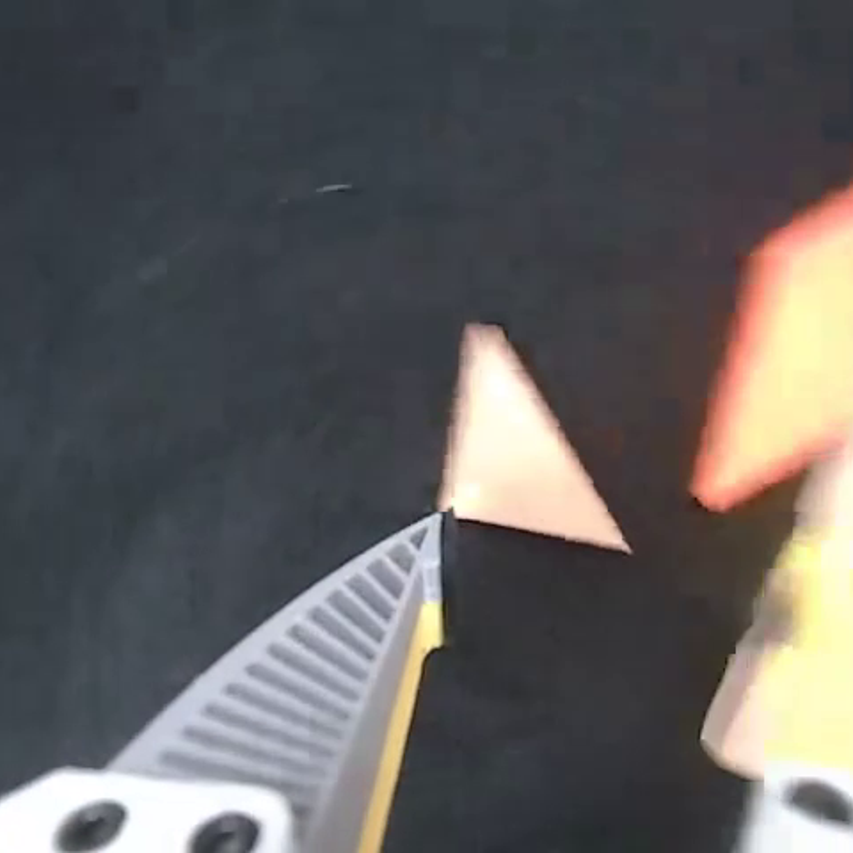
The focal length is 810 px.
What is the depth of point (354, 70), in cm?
13.6
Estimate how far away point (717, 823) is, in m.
0.171
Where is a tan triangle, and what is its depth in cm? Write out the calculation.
Location: (514, 471)
Opposite edges: (438, 502), (560, 432)
Size in pixels = sqrt((560 - 438)**2 + (502 - 432)**2) = 141 px
Actual size ~ 2.6 cm
Depth = focal length * actual size / size in pixels = 810 * 2.6 / 141 = 14.9 cm
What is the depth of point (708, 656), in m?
0.163
